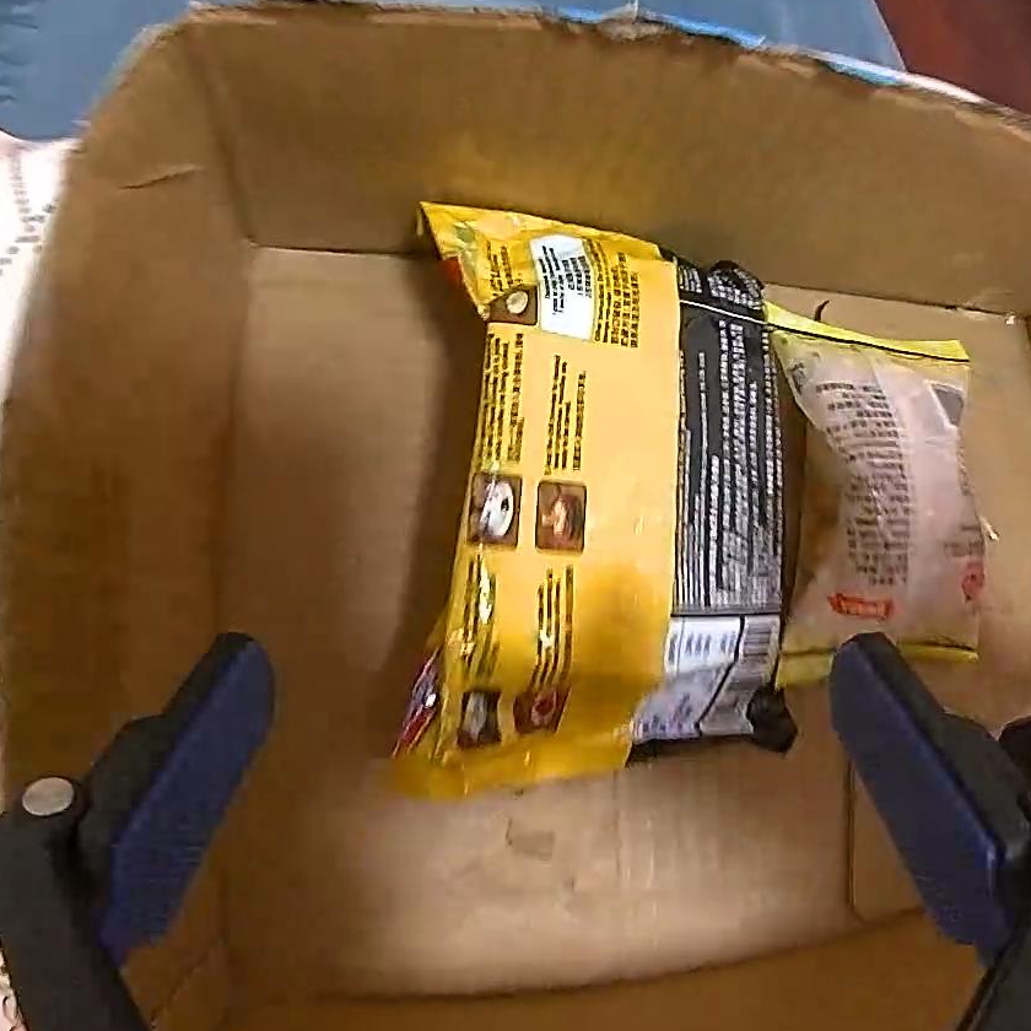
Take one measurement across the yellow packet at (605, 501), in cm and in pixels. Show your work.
Actual size ≈ 15.2 cm
Edge pixels: (592, 773), (619, 234)
Size in pixels = √((619 − 592)² + (773 − 234)²) = 540 px
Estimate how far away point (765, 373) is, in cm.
21.7
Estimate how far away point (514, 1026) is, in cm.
15.9
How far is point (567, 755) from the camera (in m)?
0.191
